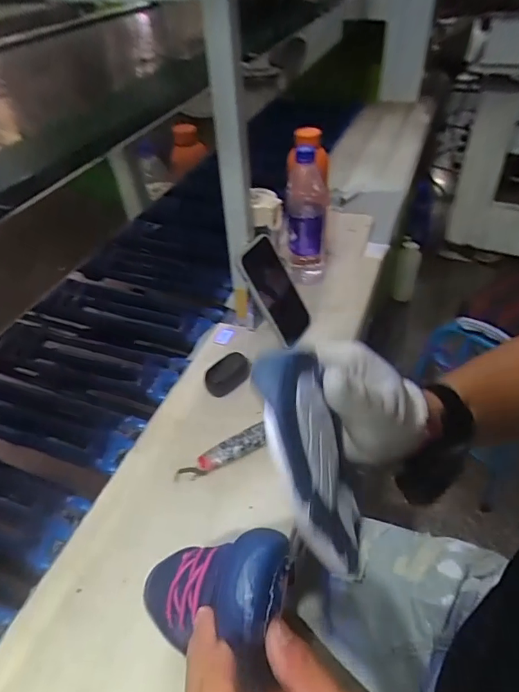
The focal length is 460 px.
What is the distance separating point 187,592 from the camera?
30.8cm

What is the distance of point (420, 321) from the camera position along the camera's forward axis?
6.459ft

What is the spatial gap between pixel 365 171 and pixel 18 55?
77.3cm

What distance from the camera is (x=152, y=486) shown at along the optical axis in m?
0.535

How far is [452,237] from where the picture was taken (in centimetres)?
204.3

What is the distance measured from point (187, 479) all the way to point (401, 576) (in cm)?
28.8

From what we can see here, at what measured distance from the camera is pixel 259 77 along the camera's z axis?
4.779 ft

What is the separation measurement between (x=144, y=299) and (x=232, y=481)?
20.45 inches

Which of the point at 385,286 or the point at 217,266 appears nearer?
the point at 217,266

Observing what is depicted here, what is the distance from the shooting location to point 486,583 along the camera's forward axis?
54.0cm

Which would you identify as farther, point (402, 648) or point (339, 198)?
point (339, 198)

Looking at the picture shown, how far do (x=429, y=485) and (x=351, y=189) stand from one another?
81.3 cm

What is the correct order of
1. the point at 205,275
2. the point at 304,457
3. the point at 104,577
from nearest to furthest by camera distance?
1. the point at 304,457
2. the point at 104,577
3. the point at 205,275

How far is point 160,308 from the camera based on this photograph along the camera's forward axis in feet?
3.145

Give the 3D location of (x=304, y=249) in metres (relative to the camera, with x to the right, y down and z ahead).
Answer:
(0.077, -0.165, 0.783)

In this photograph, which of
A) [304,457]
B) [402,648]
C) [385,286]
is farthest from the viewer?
[385,286]

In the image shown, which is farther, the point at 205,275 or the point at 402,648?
the point at 205,275

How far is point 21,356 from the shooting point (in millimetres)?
830

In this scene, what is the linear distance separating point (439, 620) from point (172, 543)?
12.55 inches

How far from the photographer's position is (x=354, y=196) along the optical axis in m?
1.055

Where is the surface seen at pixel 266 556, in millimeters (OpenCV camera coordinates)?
(4, 118, 256)

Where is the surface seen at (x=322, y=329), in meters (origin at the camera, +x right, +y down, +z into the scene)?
(0.101, -0.027, 0.735)

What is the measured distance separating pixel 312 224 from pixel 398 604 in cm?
55.2
